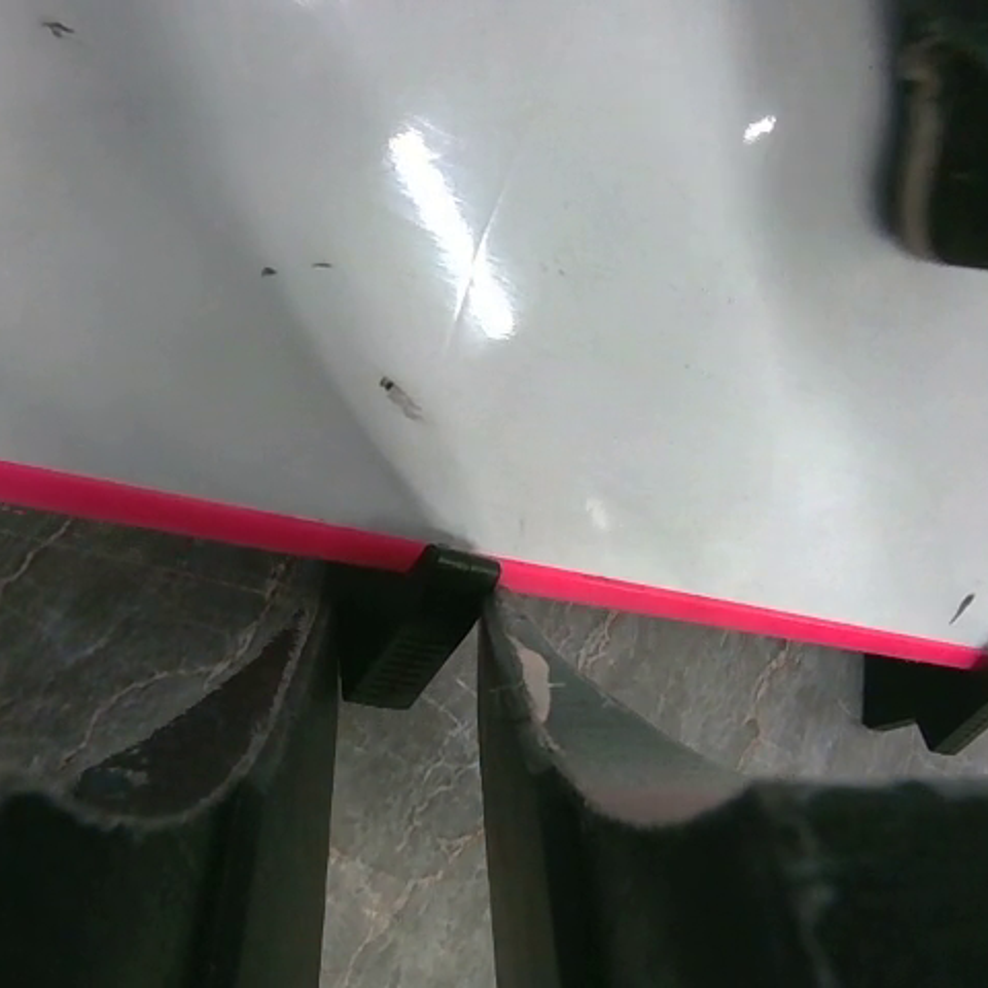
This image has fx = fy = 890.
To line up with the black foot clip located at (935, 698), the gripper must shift right.
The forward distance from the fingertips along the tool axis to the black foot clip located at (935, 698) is 0.017 meters.
